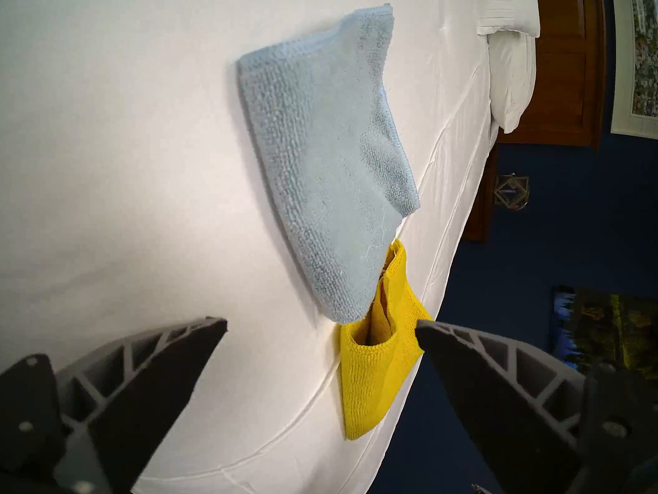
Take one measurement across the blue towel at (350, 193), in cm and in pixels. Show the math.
Actual span ≈ 14.7 cm
Endpoints: (312, 35), (374, 292)
Apparent span = √((374 - 312)² + (292 - 35)²) = 264 px
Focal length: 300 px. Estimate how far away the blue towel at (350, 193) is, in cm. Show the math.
Distance from the camera = focal length × actual span / apparent span = 300 × 14.7 / 264 = 16.7 cm
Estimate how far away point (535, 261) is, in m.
1.647
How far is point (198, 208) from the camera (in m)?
0.109
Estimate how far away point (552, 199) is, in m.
1.762
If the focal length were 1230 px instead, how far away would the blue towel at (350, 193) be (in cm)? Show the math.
Distance from the camera = focal length × actual span / apparent span = 1230 × 14.7 / 264 = 68.5 cm
